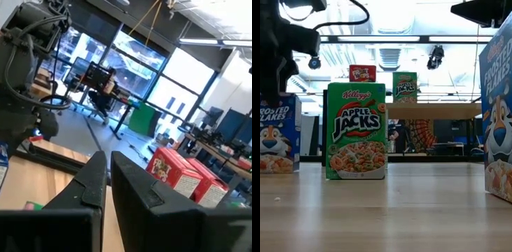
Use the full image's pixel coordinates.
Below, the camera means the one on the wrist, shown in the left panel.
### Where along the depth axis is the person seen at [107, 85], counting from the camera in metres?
3.79 m

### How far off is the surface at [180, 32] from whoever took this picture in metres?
4.58 m

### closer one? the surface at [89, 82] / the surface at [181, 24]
The surface at [89, 82]

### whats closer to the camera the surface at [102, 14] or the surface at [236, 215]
The surface at [236, 215]

